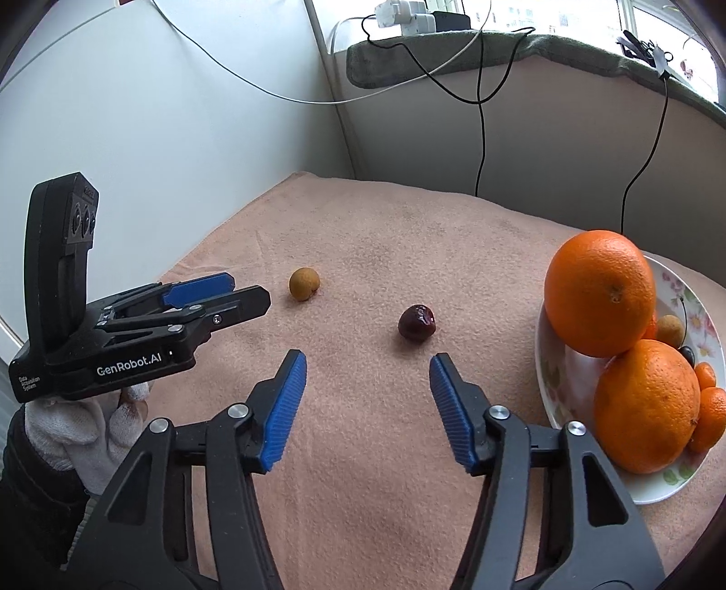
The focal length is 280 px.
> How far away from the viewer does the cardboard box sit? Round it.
not visible
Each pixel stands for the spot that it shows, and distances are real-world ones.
> I want to know how far the spot at (150, 154) is from the spot at (380, 50). Round it.
approx. 0.36 metres
> What distance separates the spot at (349, 151) from the camera? Round it.
approx. 0.51 metres
